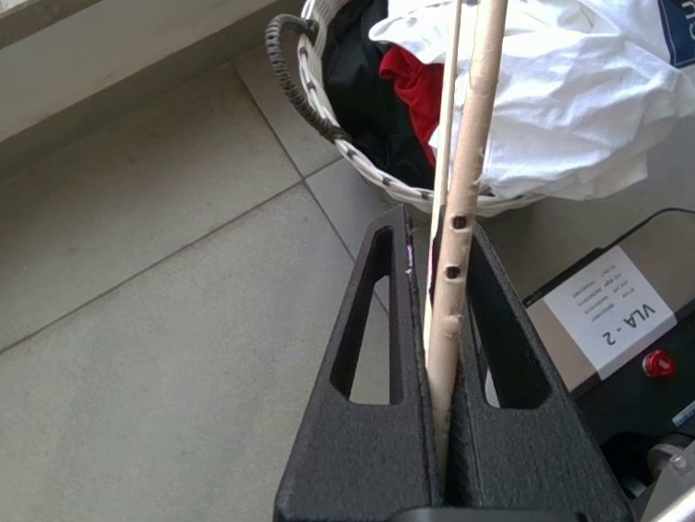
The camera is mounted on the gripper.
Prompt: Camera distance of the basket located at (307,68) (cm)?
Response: roughly 58.2 centimeters

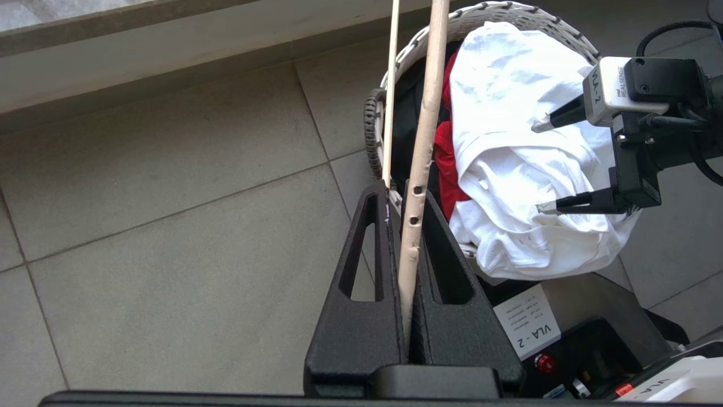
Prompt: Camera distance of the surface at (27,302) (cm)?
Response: roughly 66.7 centimeters

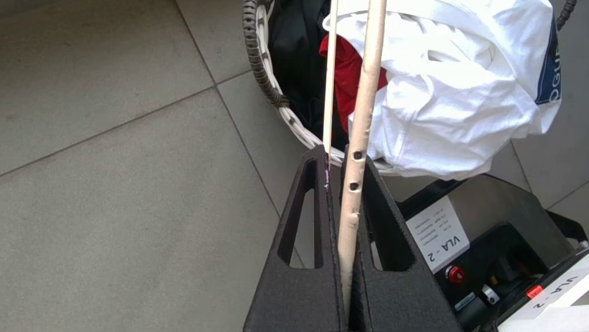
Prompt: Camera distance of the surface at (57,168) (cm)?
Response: roughly 65.7 centimeters

